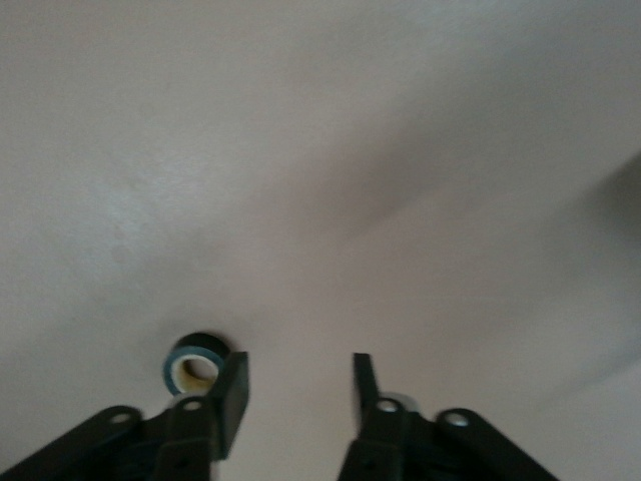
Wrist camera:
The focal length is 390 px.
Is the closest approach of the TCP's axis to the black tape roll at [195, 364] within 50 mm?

no

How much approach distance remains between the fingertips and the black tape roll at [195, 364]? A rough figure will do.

roughly 139 mm

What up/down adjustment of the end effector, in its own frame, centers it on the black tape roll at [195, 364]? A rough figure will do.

45 mm down

